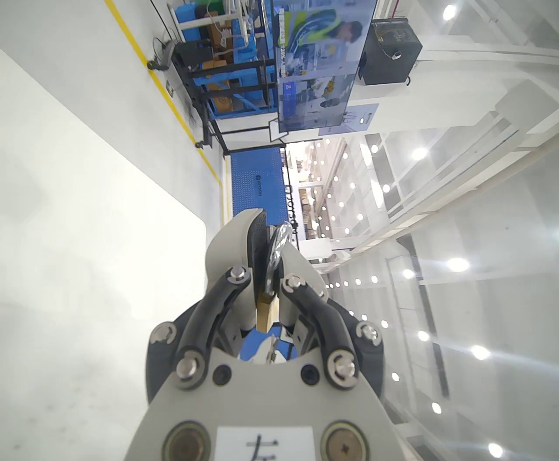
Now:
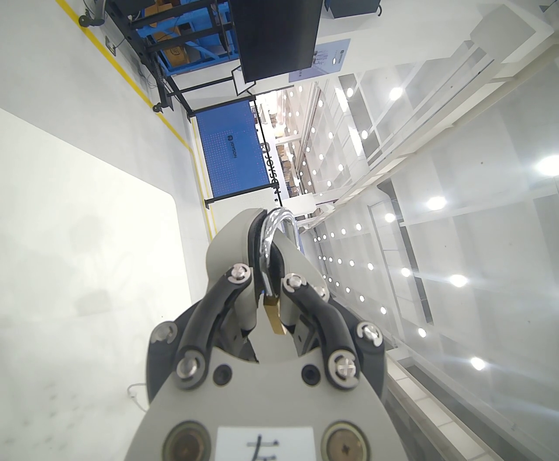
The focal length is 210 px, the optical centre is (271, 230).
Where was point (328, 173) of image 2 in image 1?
[347, 220]
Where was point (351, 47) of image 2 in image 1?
[379, 110]
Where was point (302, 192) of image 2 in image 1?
[319, 236]
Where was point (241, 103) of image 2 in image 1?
[272, 149]
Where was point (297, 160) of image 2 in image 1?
[317, 204]
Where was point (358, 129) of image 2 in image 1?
[380, 183]
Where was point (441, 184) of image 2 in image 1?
[464, 246]
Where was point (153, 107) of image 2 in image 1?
[196, 143]
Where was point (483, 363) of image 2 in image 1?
[501, 450]
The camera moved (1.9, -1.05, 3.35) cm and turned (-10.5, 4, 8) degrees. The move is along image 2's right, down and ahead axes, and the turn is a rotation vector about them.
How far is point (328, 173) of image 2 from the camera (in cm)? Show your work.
In image 1: (347, 220)
Lens distortion: small
Corrected for the turn = (347, 220) rotated by (10.5, -4, -8) degrees = (328, 172)
Shift in y = 172 − 173 = -1 px, too small to triangulate
Depth ≈ 725.9 cm
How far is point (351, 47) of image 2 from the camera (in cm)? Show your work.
In image 1: (379, 110)
Lens distortion: too large to triangulate
Depth ≈ 277.7 cm
